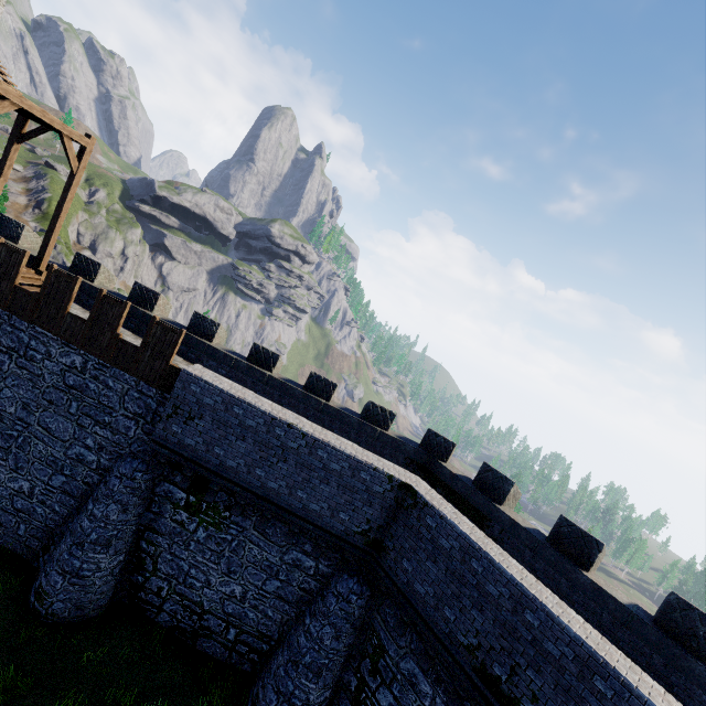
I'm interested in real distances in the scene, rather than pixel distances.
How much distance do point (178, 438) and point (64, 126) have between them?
1238 cm

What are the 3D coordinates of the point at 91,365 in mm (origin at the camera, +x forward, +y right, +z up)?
(12070, -8958, -434)

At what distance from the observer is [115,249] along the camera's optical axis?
72688 millimetres

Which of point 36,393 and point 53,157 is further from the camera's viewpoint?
point 53,157

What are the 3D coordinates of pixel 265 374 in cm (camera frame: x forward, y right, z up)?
(1530, -380, -93)

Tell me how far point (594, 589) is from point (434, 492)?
17.3ft

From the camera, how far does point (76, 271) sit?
15.8 meters

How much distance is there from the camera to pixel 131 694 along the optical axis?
10203mm

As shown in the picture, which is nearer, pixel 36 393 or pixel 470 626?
pixel 470 626

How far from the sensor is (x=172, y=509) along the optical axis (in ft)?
40.1

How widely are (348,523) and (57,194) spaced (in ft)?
277

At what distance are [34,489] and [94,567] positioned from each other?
3890mm

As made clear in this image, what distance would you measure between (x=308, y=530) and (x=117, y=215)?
3591 inches

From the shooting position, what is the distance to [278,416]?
36.9 ft

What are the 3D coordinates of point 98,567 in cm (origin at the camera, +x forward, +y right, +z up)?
(1130, -814, -687)

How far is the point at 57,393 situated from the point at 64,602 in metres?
6.61

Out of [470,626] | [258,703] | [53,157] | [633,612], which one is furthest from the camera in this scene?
[53,157]

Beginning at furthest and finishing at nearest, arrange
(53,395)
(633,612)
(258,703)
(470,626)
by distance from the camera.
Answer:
(53,395) > (258,703) > (633,612) > (470,626)

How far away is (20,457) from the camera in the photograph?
1249 centimetres

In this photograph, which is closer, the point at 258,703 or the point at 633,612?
the point at 633,612

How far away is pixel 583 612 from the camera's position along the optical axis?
10.5 metres

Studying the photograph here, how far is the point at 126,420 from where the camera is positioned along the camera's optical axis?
12117mm

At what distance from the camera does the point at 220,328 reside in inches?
614
